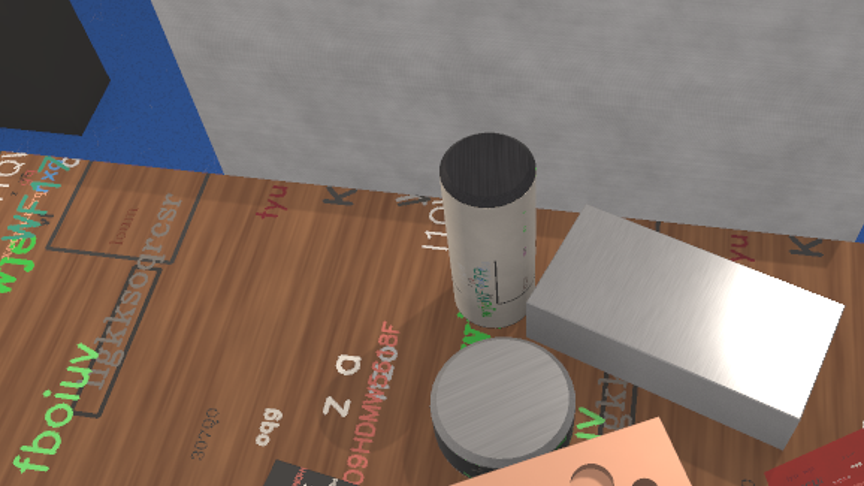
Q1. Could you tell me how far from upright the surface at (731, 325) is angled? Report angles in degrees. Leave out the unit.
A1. 90

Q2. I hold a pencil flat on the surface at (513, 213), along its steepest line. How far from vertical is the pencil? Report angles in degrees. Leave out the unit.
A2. 0

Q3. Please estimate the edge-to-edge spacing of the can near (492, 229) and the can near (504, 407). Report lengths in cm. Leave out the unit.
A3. 2.2

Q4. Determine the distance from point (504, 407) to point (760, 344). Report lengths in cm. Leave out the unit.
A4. 15.4

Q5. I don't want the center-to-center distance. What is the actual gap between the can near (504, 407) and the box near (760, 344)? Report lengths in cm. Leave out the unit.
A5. 1.7

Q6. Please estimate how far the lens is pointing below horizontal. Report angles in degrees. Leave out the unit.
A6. 54

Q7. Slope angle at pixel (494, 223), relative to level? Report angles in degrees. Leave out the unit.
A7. 90

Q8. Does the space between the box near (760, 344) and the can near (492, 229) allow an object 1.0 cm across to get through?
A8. No.

